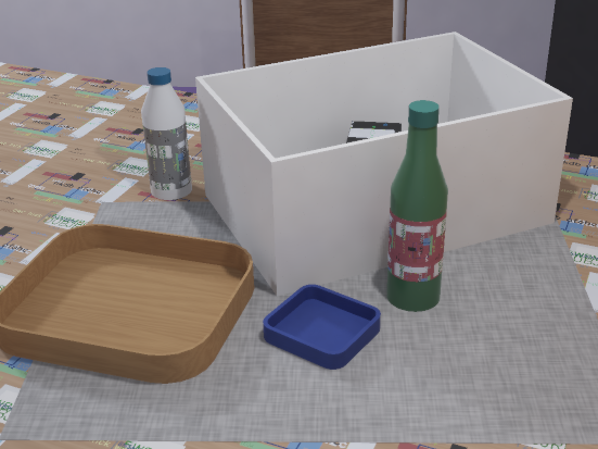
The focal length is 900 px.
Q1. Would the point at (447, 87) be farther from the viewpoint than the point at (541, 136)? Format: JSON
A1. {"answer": true}

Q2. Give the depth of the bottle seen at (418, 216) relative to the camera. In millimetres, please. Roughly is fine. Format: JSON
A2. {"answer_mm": 932}

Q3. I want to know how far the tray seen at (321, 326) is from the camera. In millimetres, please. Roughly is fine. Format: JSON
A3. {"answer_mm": 970}

